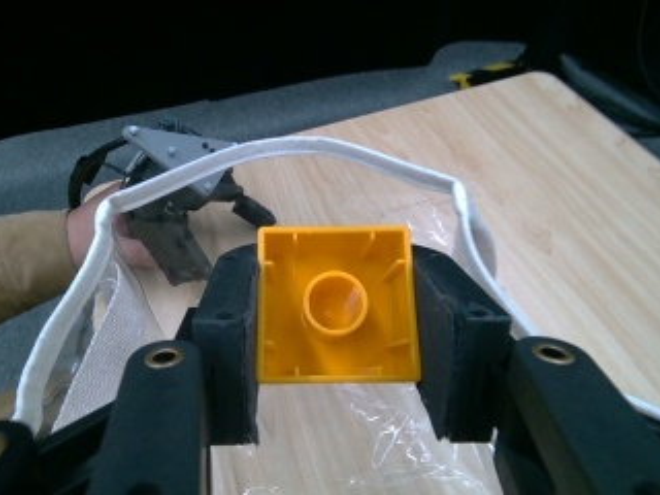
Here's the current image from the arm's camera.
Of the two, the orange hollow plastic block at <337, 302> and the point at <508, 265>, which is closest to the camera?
The orange hollow plastic block at <337, 302>

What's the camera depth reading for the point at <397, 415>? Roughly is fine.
About 13 inches

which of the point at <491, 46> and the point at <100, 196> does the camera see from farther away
The point at <491, 46>

